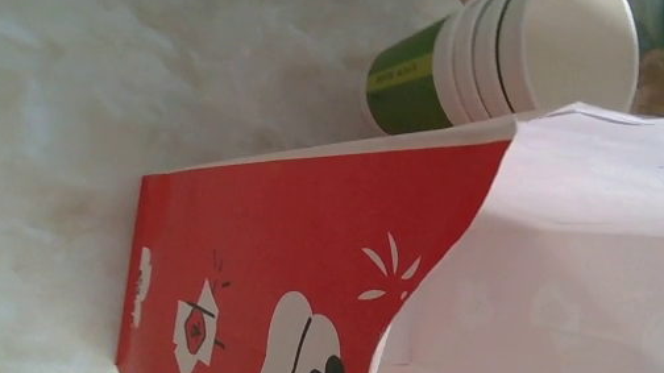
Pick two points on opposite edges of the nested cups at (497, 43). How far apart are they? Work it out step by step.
True size ≈ 14.8 cm
Endpoints: (378, 55), (635, 30)
Size in pixels = √((635 − 378)² + (55 − 30)²) = 258 px
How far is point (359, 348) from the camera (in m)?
0.09
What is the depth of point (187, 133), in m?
0.30
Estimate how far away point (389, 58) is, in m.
0.33
